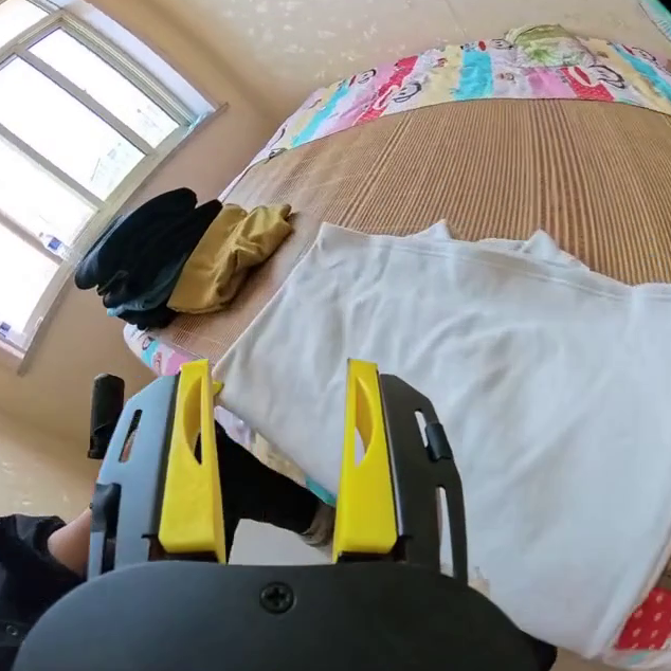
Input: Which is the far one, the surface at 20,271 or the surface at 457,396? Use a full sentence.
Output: Comparing the surface at 20,271 with the surface at 457,396, the object at greater depth is the surface at 20,271.
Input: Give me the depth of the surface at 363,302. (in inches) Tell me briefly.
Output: The surface at 363,302 is at a depth of 19.9 in.
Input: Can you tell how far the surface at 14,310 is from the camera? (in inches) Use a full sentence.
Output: In this image, the depth of the surface at 14,310 is roughly 45.7 in.
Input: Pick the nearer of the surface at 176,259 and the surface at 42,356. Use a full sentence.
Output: Of the surface at 176,259 and the surface at 42,356, the shallower in depth is the surface at 176,259.
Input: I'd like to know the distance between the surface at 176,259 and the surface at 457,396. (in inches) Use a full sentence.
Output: The straight-line distance between the surface at 176,259 and the surface at 457,396 is 35.5 in.
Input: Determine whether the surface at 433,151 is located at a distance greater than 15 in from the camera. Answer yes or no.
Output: Yes
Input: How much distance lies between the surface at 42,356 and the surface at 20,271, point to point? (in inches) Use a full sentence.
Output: In the real scene, the surface at 42,356 and the surface at 20,271 are separated by 24.0 in, point to point.
